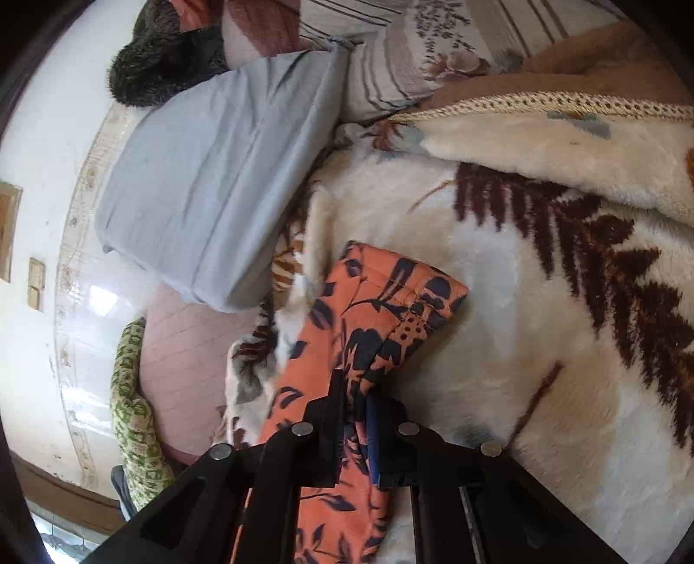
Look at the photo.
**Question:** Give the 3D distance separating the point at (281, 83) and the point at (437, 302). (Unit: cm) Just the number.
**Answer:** 29

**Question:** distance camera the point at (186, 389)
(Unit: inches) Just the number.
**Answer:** 17

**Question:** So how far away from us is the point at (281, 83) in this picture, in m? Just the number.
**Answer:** 0.22

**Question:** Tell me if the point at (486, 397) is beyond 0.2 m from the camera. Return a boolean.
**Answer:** false

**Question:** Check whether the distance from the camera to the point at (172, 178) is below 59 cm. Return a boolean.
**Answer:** true

